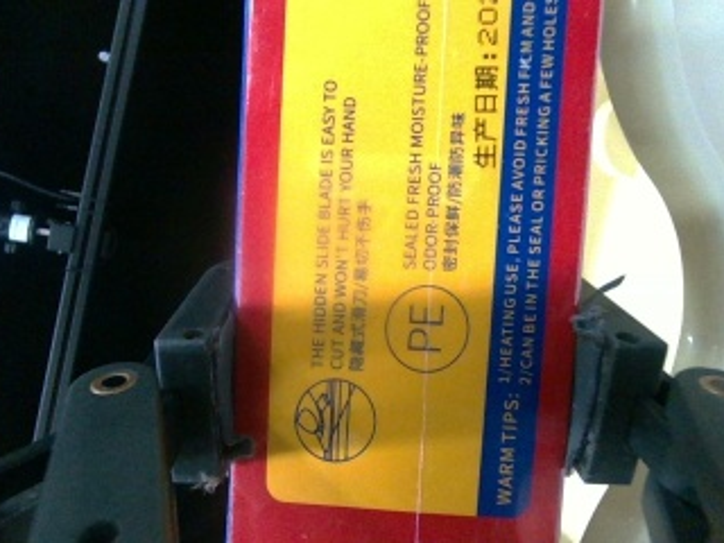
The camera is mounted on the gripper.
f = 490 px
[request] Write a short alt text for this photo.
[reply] A robot gripper's two dark jaws hold a red, yellow and blue package printed with English and Chinese text.
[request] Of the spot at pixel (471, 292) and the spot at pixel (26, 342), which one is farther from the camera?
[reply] The spot at pixel (26, 342)
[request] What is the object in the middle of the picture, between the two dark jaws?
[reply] It is a printed box that appears to be packaging for cling film.
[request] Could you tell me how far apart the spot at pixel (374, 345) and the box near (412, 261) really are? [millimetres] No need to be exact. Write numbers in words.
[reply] Fifteen millimetres
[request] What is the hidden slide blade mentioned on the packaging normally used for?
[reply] Cutting the wrap
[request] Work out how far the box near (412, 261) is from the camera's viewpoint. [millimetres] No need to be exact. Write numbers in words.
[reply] Seventy-seven millimetres
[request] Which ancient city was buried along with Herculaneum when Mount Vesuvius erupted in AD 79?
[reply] Pompeii
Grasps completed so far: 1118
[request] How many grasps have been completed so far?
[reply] So far, 1118 grasps have been completed.
